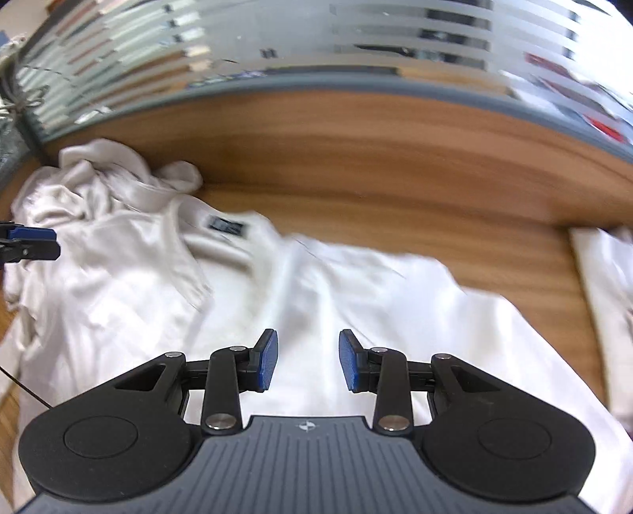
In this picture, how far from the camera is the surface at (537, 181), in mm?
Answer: 244
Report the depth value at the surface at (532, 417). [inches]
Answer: 1.8
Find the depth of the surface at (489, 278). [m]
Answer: 0.257
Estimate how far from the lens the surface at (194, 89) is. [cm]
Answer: 28.0
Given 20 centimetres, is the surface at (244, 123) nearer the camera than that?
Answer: No.
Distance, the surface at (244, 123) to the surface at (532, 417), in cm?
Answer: 34.5
